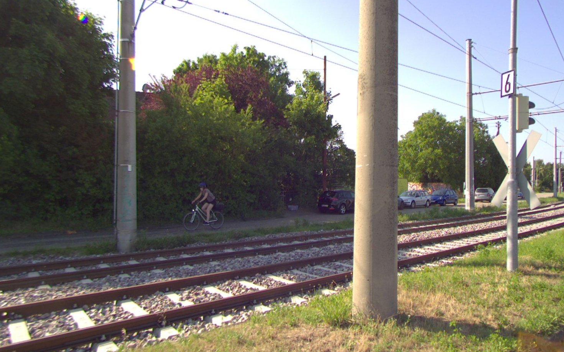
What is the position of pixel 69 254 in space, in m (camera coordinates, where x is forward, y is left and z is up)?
(9.35, 5.14, -1.83)

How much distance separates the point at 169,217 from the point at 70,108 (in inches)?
224

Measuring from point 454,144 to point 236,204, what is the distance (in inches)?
2043

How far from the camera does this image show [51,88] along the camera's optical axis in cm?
1464

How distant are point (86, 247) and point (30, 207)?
7242mm

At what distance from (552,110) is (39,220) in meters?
26.0

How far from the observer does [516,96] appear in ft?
20.3

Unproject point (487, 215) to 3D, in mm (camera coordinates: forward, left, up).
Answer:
(23052, -12757, -2329)

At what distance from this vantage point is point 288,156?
22468 mm

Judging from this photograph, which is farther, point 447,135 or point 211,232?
point 447,135

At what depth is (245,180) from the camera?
21.1 m

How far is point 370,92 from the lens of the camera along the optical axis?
3.89 meters

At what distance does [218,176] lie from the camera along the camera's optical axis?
19.2 m

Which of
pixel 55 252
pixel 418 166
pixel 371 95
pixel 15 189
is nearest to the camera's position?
pixel 371 95

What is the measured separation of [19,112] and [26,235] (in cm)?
519

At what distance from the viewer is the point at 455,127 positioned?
57389 mm

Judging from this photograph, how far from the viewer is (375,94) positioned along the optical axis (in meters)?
3.86

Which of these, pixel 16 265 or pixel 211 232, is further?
pixel 211 232

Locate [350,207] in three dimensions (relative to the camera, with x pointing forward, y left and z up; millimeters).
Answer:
(23542, -4311, -1904)

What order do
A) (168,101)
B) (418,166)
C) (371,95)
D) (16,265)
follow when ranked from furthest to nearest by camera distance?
(418,166), (168,101), (16,265), (371,95)

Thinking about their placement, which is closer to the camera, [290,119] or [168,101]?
[168,101]

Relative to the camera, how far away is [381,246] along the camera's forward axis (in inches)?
421

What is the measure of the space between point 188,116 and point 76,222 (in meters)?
6.59
